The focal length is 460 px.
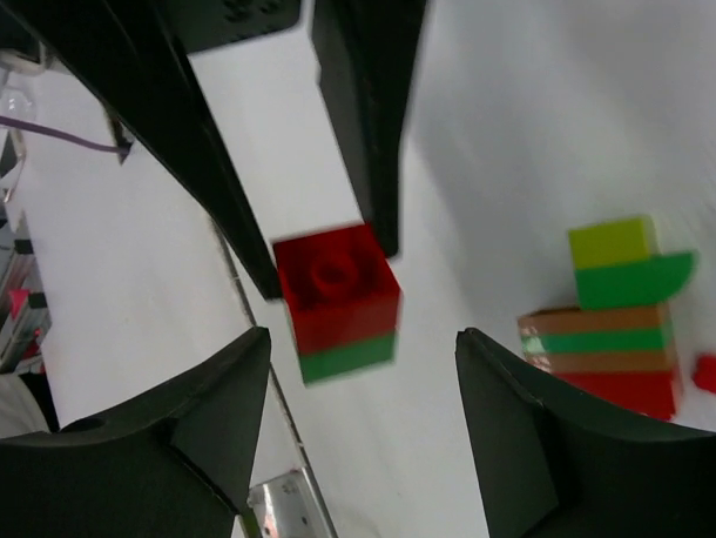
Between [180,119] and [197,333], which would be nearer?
[180,119]

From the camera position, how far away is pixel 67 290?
0.74m

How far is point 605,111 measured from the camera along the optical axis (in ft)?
0.75

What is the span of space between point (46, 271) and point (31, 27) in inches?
34.44

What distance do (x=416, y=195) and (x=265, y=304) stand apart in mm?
183

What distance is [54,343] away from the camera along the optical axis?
798 millimetres

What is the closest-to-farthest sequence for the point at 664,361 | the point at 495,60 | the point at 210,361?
1. the point at 210,361
2. the point at 664,361
3. the point at 495,60

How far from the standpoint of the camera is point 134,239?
56.7cm

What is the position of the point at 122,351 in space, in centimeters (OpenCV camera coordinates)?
(-31.0, 10.9, 61.2)

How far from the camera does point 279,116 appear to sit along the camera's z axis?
1.265 feet

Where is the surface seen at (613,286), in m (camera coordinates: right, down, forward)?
(0.114, 0.008, 0.202)

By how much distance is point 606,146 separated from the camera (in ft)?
0.75

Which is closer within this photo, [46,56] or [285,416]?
[285,416]

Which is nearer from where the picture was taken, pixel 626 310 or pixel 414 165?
pixel 626 310

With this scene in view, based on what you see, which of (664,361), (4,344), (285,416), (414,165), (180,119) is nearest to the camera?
(180,119)

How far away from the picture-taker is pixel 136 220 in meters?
0.56

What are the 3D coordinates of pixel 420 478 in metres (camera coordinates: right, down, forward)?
(0.044, 0.145, 0.316)

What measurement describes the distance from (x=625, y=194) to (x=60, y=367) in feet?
2.85

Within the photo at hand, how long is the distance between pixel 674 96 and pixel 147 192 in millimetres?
508

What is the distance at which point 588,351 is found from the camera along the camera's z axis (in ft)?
0.69

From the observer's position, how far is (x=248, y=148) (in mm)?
416

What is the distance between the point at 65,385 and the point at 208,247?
0.51m
